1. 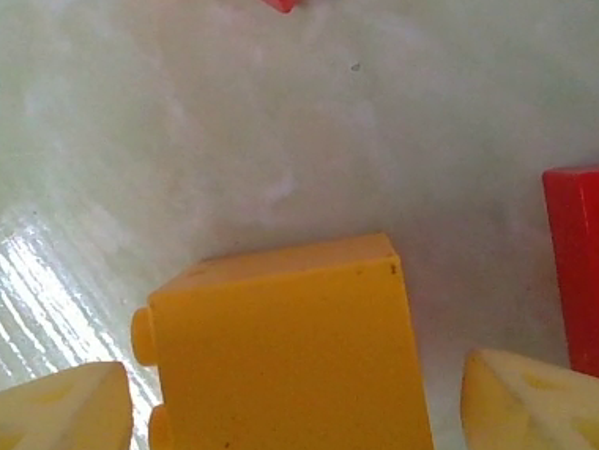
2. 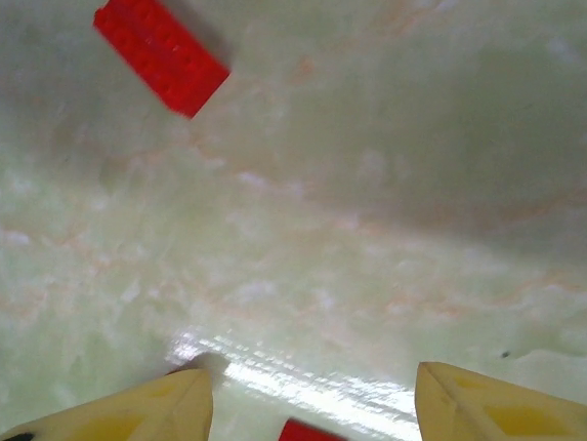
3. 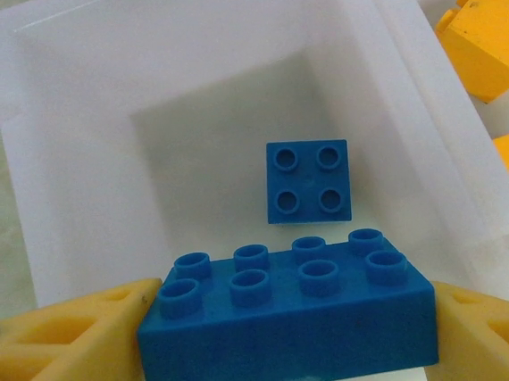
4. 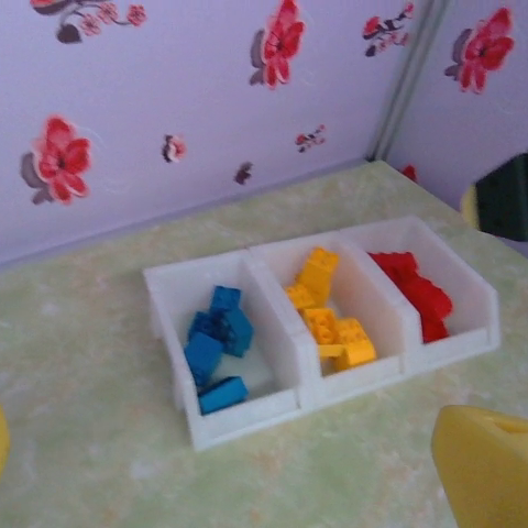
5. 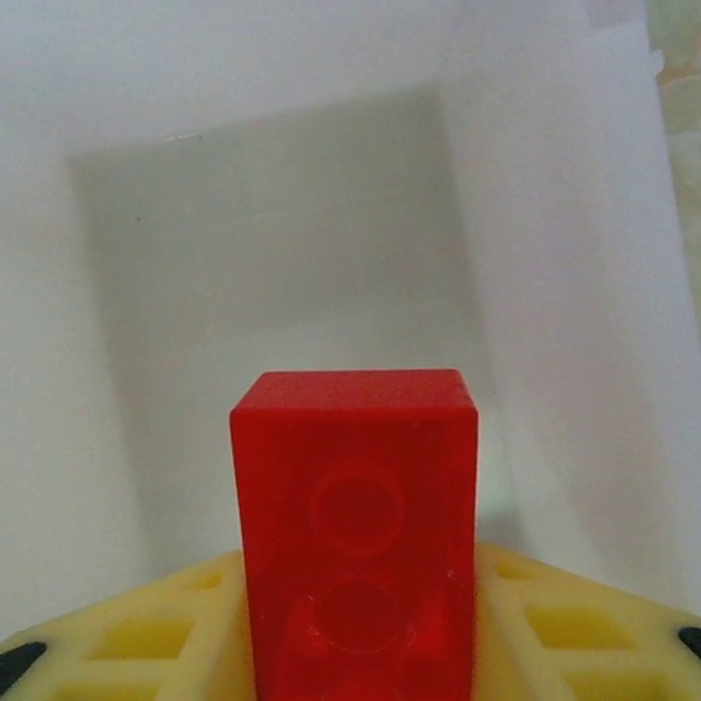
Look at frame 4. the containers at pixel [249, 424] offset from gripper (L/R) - Right: 2.6 cm.
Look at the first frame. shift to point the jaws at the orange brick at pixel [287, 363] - Left: 0.1 cm; up: 0.5 cm.
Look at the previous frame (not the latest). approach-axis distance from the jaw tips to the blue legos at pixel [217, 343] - 28.3 cm.
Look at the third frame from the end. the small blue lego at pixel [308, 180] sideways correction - Right: 0.7 cm.
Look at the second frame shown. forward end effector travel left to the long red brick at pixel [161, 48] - 13.2 cm.
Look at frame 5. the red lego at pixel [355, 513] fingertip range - 2.4 cm.
